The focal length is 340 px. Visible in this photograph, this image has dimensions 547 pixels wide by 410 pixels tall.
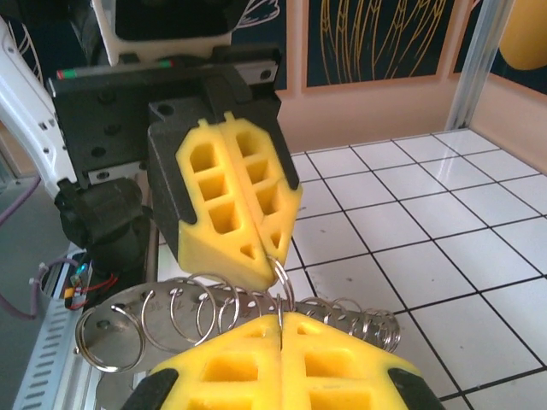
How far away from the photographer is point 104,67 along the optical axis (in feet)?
0.406

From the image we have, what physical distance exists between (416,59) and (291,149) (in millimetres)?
333

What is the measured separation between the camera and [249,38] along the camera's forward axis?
63.2cm

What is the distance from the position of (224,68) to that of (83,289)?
0.404 meters

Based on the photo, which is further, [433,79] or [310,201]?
[433,79]

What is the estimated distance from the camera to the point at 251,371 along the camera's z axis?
72mm

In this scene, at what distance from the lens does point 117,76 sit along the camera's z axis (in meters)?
0.122

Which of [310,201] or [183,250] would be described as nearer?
[183,250]

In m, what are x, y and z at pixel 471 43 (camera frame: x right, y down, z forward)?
(0.435, -0.363, 0.734)

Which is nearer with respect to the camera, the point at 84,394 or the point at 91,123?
the point at 91,123

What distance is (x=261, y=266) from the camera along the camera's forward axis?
4.70 inches

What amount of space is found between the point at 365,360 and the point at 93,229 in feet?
1.227

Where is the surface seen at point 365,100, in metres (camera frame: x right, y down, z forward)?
(0.207, -0.244, 0.757)

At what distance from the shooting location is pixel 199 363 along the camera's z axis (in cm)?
6.6

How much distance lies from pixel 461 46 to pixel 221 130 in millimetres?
818

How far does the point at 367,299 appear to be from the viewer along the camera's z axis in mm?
422

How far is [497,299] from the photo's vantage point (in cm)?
41.5
